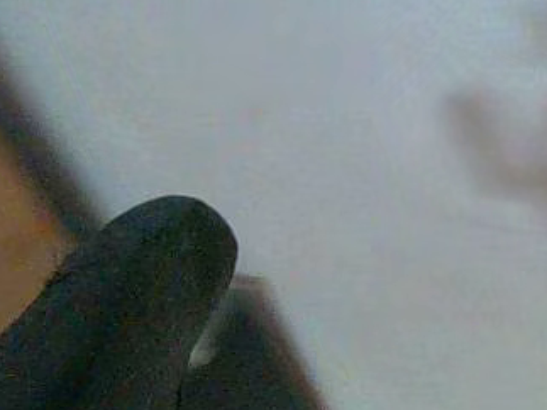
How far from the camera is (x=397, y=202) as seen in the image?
16.28 inches

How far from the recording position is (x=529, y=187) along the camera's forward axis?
354 mm

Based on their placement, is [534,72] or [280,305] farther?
[280,305]

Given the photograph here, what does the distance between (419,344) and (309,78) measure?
219 millimetres

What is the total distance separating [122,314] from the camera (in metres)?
0.07

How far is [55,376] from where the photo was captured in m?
0.07

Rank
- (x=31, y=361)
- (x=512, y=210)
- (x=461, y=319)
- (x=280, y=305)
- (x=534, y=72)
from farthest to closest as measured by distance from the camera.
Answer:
1. (x=280, y=305)
2. (x=461, y=319)
3. (x=512, y=210)
4. (x=534, y=72)
5. (x=31, y=361)

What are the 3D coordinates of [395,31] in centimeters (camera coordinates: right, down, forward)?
(6.1, -8.7, 34.0)

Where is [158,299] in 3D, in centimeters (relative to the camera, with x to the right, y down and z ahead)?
(-1.3, 1.1, 8.2)

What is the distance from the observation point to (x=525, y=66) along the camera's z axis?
1.026 feet

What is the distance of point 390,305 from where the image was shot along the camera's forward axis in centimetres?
48.3

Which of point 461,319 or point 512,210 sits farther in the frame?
point 461,319

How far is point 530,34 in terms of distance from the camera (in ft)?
0.99

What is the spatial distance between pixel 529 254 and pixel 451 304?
78mm

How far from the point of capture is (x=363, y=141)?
15.66 inches

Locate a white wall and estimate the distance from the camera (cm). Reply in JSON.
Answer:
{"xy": [388, 38], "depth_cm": 34.4}

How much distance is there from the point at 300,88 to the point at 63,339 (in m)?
0.34

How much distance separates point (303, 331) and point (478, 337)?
0.517 ft
